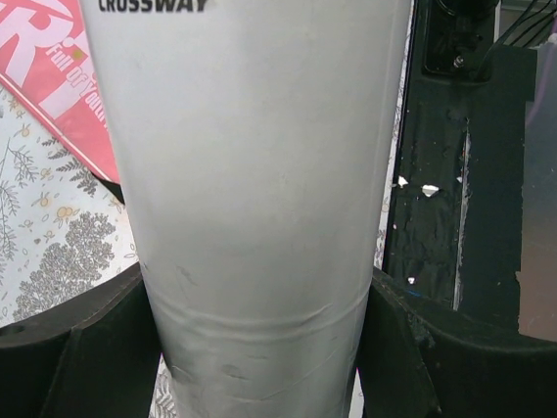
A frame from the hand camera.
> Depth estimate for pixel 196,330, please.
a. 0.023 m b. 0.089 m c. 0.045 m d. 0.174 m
b
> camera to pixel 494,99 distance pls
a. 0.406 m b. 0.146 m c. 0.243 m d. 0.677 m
a
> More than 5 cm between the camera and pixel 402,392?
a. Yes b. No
a
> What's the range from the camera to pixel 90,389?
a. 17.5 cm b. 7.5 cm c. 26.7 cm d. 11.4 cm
b
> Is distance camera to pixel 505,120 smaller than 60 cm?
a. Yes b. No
a
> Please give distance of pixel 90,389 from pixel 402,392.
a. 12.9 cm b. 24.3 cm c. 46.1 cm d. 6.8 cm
d
